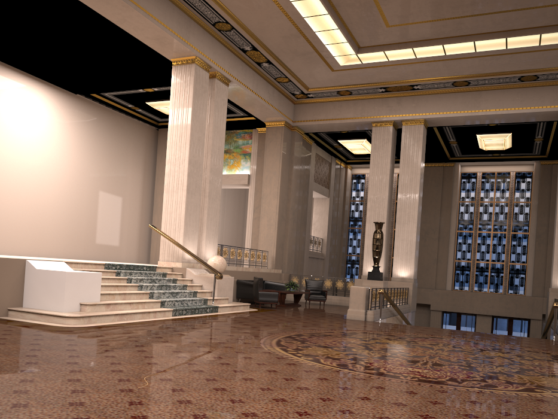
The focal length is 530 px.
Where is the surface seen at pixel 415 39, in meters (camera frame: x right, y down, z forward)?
(3.63, -4.48, 14.66)

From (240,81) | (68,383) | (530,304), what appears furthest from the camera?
(530,304)

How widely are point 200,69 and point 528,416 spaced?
12.0 metres

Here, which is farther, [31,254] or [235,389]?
[31,254]

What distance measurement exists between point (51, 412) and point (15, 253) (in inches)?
532

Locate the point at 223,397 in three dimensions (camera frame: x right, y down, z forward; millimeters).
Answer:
(-452, 1523, 4140)

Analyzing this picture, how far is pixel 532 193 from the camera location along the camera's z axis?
22415 mm

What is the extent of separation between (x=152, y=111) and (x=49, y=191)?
4.94m

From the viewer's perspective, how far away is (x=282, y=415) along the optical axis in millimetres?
3730

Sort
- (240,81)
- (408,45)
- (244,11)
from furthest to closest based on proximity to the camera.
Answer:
(240,81)
(408,45)
(244,11)

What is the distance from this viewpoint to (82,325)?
26.2 feet

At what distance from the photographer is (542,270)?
21770mm

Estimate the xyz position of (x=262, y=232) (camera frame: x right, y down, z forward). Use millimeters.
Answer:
(-579, 831, 18926)

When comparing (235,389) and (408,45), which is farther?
(408,45)

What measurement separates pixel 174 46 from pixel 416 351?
9534mm

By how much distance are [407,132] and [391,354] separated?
12040mm

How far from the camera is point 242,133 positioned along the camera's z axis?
2068 cm

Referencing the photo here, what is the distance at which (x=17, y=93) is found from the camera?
15.7 m

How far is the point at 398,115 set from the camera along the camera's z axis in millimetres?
18043

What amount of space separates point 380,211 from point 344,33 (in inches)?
243

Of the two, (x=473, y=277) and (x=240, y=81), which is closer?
(x=240, y=81)

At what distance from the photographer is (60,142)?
56.0 feet

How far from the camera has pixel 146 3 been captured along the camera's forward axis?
1202cm
